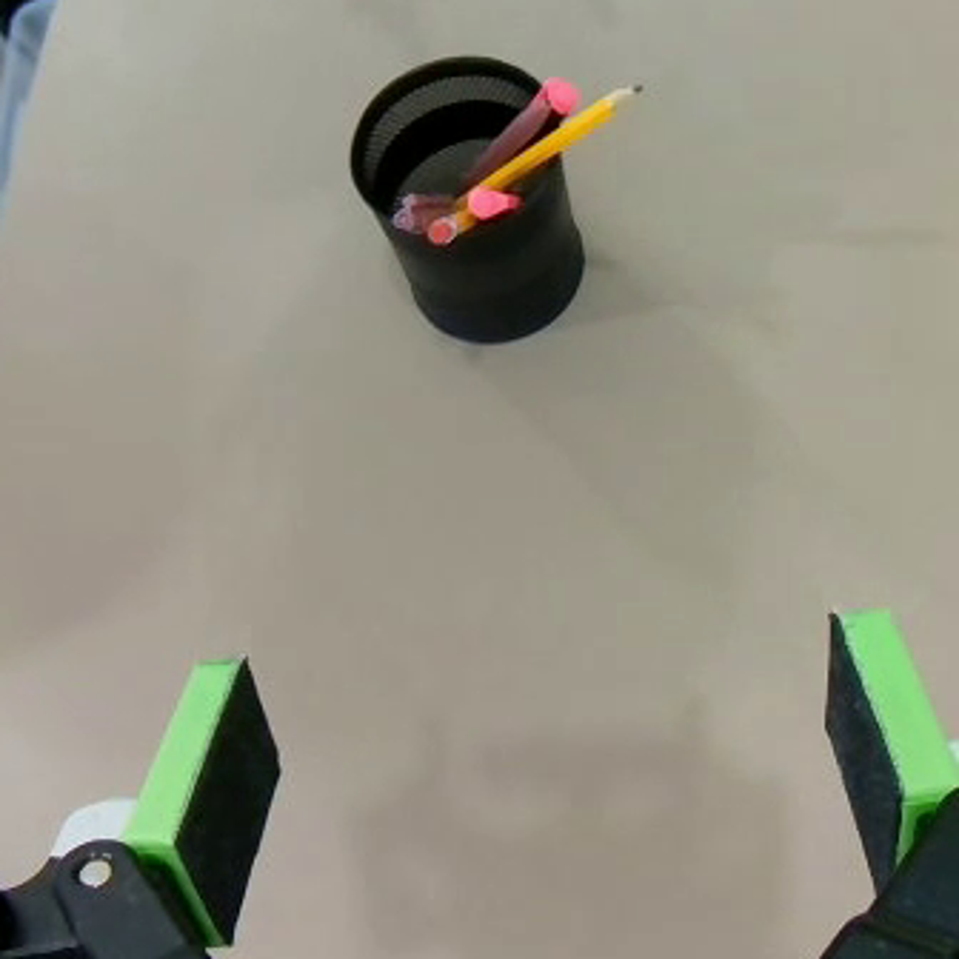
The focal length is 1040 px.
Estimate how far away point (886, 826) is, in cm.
10.6
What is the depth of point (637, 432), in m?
0.439
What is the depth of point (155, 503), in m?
0.457
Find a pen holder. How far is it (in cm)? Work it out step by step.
Position in the image: (503, 281)
Edge pixels: (427, 67), (506, 341)
Size in pixels = sqrt((506 - 427)**2 + (341 - 67)**2) = 285 px
True size ~ 12.4 cm
Depth = focal length * true size / size in pixels = 1040 * 12.4 / 285 = 45.2 cm
